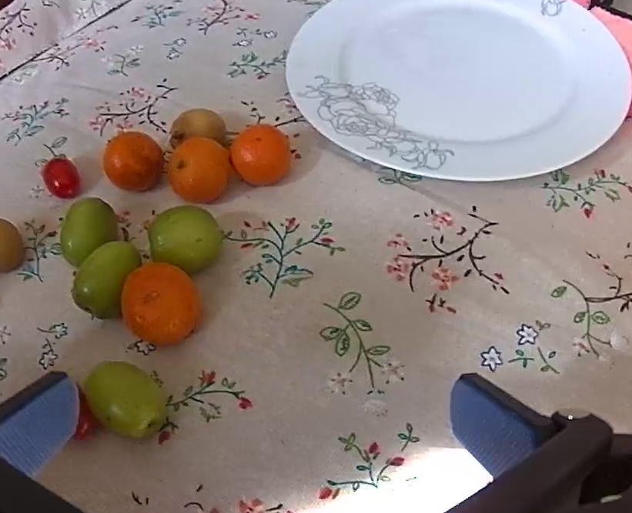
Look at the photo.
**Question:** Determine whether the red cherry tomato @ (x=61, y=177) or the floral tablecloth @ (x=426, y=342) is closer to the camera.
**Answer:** floral tablecloth

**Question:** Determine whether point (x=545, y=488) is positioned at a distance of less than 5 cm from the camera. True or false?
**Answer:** false

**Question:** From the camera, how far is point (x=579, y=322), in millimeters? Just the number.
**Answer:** 235

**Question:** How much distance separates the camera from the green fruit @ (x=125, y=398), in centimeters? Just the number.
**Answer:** 20.7

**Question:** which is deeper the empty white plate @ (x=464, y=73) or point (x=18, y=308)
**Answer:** empty white plate @ (x=464, y=73)

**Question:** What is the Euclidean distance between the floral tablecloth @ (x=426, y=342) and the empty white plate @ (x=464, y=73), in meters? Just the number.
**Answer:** 0.177

